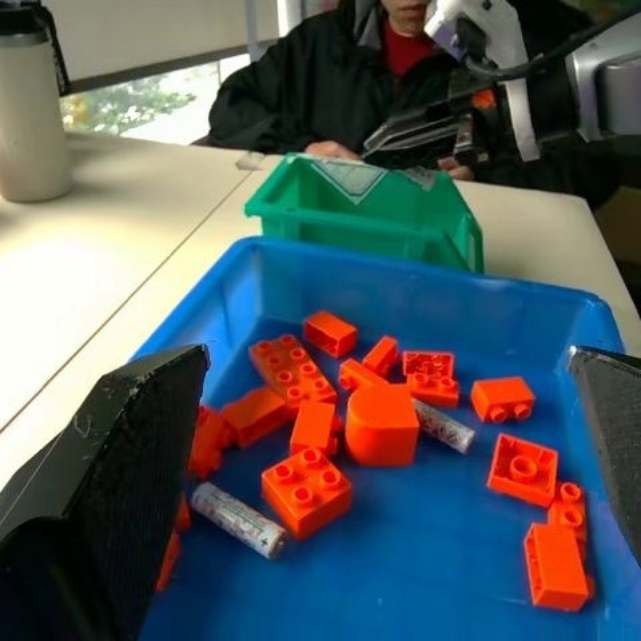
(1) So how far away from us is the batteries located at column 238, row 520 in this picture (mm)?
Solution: 222
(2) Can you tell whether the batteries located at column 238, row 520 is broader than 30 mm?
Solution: No
